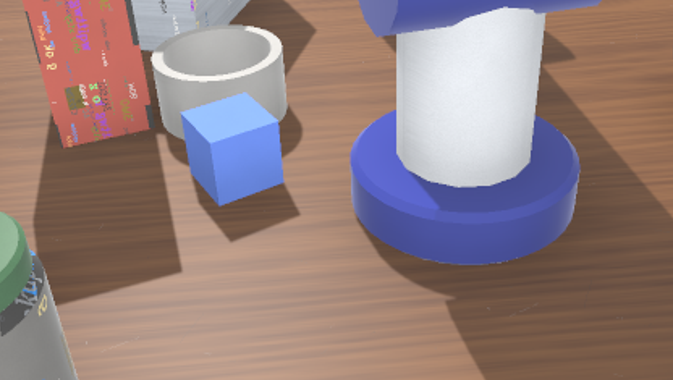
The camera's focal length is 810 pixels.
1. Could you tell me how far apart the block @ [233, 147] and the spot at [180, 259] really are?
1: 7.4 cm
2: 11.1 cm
1
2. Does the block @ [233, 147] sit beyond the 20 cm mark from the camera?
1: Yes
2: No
1
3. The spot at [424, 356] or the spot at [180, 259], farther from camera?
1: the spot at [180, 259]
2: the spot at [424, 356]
1
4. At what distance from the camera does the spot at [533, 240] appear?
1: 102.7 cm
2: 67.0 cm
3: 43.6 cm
3
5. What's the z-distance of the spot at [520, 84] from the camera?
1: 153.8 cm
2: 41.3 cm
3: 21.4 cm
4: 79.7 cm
2
